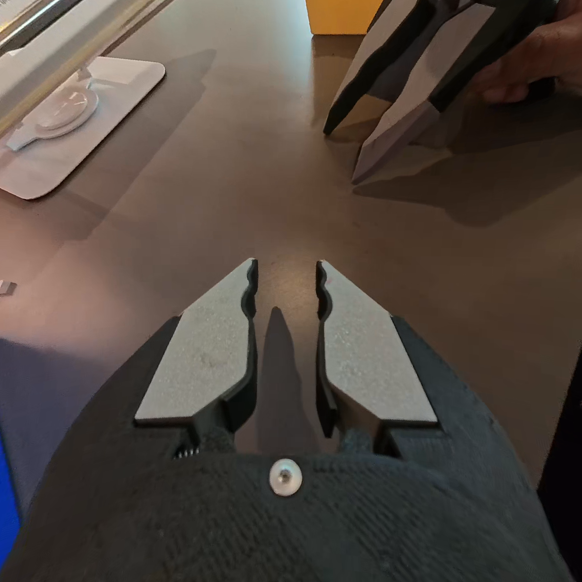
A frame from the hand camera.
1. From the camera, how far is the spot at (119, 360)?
183 millimeters
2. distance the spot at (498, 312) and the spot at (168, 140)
313 millimeters
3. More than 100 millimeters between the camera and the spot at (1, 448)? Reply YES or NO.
YES
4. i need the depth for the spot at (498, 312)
151 millimeters
